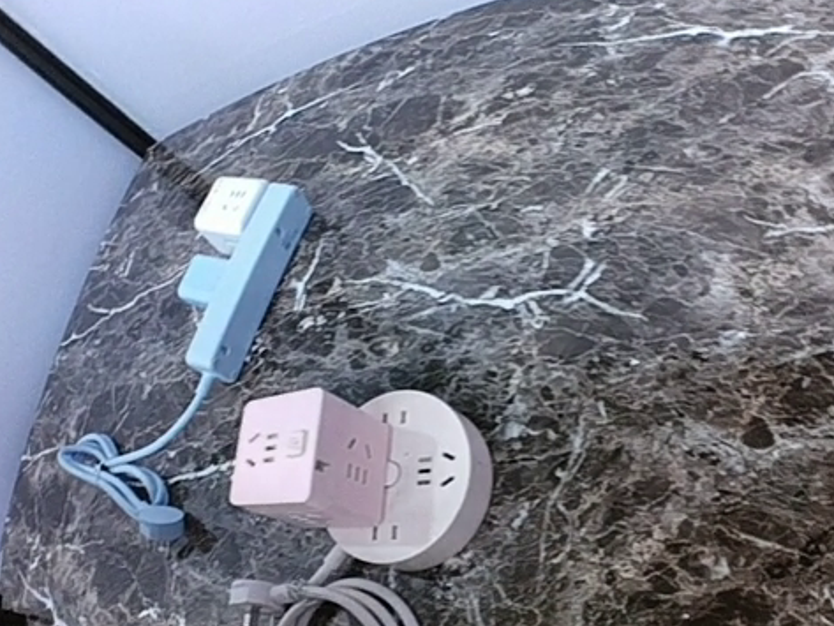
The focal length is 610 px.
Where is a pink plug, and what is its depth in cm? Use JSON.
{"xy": [309, 466], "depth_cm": 27.7}
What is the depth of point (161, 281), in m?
0.604
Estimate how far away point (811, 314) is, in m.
0.285
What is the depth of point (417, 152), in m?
0.483
